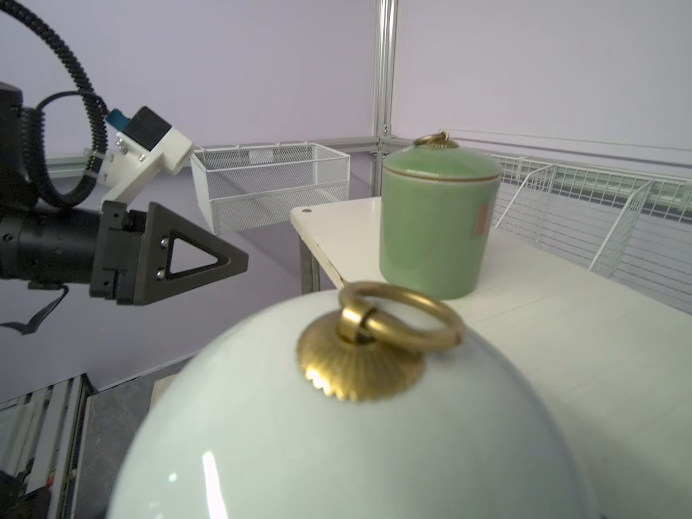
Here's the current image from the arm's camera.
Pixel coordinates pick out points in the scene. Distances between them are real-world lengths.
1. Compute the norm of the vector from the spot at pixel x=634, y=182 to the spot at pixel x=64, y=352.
about 95.2 centimeters
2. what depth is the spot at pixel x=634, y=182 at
about 36.0 centimeters
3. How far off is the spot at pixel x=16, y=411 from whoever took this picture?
about 51.2 centimeters
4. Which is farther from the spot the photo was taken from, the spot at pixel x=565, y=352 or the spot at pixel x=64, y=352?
the spot at pixel x=64, y=352
